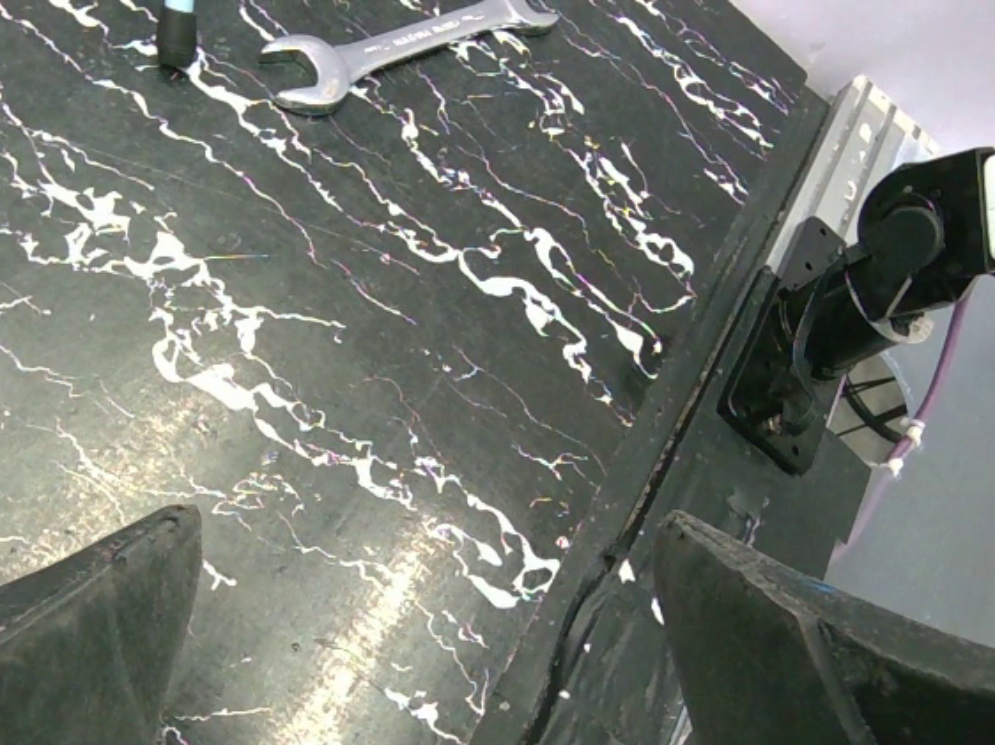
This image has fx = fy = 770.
Must the jaws be moved left so they line up with the silver open-ended metal wrench? True or false? True.
How much approach distance remains between the fingertips and the silver open-ended metal wrench? 0.347 m.
